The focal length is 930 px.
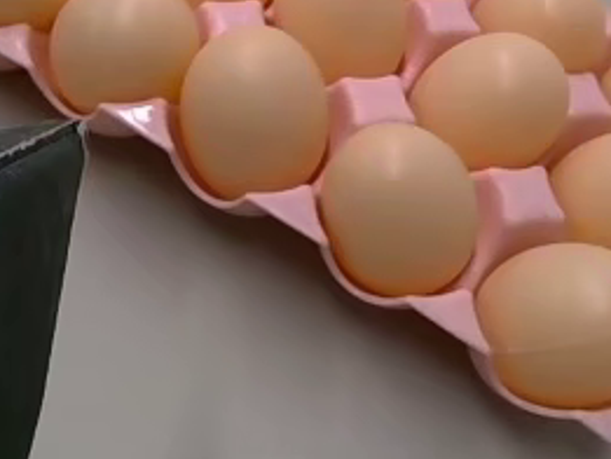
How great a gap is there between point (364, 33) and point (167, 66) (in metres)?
0.06

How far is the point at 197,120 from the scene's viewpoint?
0.23m

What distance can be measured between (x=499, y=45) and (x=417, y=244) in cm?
6.9

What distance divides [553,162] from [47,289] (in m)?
0.20

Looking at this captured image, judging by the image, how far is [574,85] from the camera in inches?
10.70

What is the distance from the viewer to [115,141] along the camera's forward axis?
0.888 feet

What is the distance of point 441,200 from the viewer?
0.22m

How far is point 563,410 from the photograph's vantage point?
0.743 feet

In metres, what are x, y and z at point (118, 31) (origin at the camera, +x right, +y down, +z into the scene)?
(-0.049, -0.052, 0.237)

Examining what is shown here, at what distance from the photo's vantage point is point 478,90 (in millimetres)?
248

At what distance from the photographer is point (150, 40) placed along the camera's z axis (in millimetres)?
239

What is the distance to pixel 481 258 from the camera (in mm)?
240

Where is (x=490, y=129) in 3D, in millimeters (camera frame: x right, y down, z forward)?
(50, -27, 248)

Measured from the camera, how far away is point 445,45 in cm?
27.3

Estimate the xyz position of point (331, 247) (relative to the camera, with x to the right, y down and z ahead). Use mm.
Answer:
(6, 4, 229)
